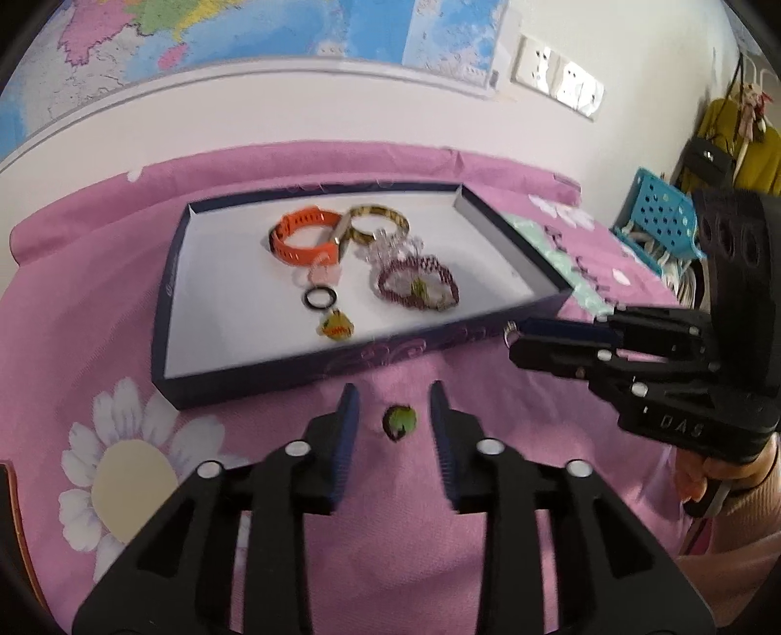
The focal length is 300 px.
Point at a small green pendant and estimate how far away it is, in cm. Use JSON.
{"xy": [399, 423], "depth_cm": 14.3}
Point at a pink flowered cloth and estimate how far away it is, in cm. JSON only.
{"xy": [391, 562], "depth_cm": 10.1}
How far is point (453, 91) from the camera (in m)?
0.320
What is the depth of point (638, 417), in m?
0.080
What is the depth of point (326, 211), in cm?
24.5
